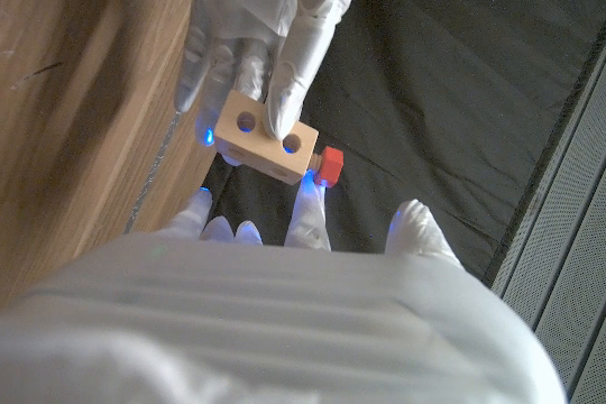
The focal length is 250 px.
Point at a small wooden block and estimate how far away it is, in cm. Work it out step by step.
Location: (251, 147)
Opposite edges: (220, 118), (309, 159)
Size in pixels = √((309 - 220)² + (159 - 118)²) = 98 px
Actual size ≈ 6.0 cm
Depth = focal length · actual size / size in pixels = 250 · 6.0 / 98 = 15.3 cm
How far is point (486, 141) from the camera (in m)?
0.695
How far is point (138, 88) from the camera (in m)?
0.265
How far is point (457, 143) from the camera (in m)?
0.690
